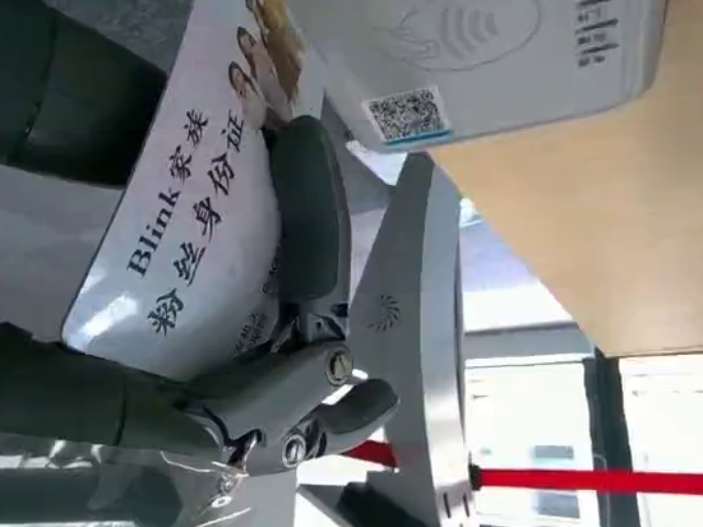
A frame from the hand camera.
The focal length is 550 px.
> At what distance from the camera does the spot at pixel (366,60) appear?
Approximately 5.3 in.
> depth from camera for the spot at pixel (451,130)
6.2 in.
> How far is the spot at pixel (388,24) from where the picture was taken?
That's 4.9 in.
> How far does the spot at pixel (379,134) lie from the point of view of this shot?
Somewhere near 6.2 in.
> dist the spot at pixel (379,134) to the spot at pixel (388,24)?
It comes to 1.5 in.
